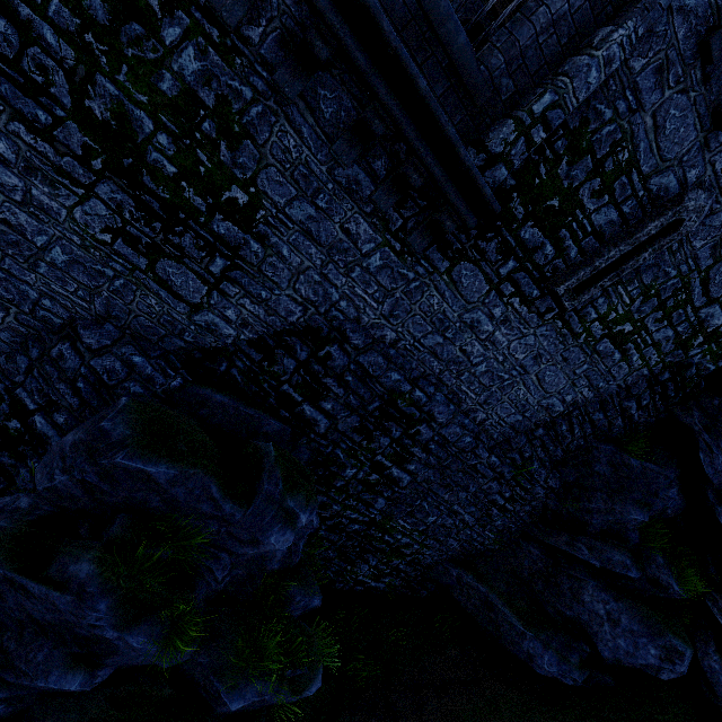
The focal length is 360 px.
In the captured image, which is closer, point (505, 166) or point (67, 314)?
point (505, 166)

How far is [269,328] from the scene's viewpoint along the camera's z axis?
6801 mm

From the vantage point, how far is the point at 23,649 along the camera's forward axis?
17.9 ft

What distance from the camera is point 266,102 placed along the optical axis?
469 centimetres

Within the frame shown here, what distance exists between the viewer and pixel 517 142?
5078mm

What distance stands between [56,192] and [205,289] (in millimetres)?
2276

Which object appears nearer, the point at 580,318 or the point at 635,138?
the point at 635,138

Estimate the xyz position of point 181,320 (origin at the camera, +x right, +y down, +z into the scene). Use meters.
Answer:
(-3.25, -0.72, 6.52)

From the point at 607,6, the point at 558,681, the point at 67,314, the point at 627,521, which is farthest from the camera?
the point at 558,681

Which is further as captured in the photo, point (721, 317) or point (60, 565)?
point (721, 317)

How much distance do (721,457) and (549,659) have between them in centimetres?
708

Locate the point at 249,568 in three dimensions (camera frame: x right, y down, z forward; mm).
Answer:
(-2428, 4523, 7887)

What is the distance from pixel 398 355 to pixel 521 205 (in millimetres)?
3414

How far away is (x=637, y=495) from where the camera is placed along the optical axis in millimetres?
9953

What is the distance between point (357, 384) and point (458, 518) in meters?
6.13

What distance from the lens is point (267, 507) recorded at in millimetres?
6324

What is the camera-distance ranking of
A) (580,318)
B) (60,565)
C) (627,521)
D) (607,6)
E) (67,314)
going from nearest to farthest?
(607,6)
(60,565)
(67,314)
(580,318)
(627,521)

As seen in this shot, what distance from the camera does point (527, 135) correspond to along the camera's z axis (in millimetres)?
5039

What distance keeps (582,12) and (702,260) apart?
15.9ft

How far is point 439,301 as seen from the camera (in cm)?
679

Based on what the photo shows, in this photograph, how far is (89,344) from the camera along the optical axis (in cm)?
632

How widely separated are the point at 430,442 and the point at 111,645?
6.70 meters

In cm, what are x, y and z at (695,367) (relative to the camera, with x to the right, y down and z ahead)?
(785, 15, 847)
